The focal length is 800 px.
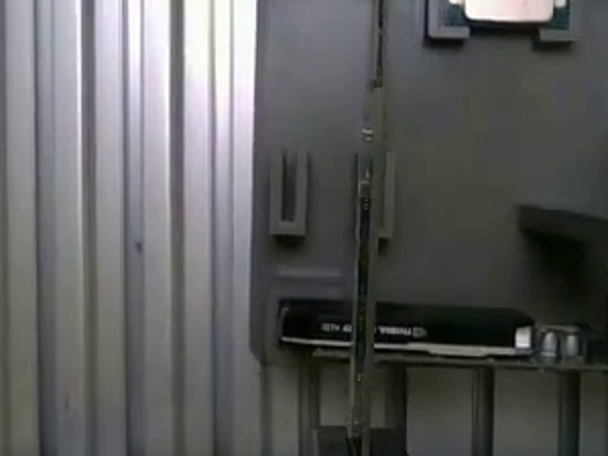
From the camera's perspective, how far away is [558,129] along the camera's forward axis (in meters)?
0.34

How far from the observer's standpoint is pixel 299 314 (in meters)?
0.29

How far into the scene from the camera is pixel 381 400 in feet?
1.20

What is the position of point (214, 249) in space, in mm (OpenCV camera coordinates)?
(-41, 10, 363)

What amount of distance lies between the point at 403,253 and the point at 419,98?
6.7 cm

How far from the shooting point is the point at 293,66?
13.53 inches

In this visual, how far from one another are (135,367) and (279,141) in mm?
123

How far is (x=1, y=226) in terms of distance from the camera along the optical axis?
35.9 centimetres

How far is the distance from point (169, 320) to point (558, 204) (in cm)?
18.0

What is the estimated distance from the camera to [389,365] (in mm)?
365

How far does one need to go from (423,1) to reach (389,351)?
0.15 meters

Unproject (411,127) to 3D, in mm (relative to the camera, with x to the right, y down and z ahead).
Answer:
(46, -43, 345)

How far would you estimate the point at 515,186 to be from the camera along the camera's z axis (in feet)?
1.14

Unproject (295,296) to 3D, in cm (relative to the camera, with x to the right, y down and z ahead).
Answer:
(-0.3, 2.8, 33.3)

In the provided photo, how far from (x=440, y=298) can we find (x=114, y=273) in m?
0.15

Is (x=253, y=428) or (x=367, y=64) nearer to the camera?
(x=367, y=64)

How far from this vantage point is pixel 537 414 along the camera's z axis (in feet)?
1.20

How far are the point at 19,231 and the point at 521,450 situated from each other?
0.25m

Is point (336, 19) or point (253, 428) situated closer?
point (336, 19)

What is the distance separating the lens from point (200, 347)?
0.37 m
